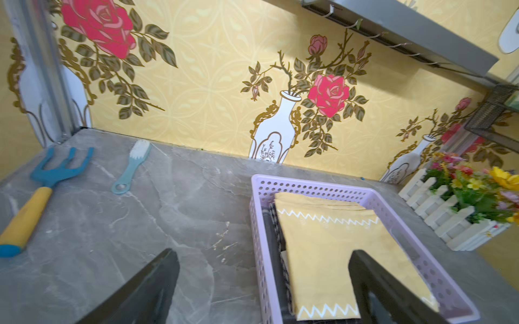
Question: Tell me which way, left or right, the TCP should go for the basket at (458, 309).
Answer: right

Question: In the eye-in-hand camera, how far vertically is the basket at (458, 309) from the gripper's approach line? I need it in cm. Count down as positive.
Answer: +25.6

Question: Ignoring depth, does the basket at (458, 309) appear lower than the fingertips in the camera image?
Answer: yes

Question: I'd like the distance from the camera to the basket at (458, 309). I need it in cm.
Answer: 29.7

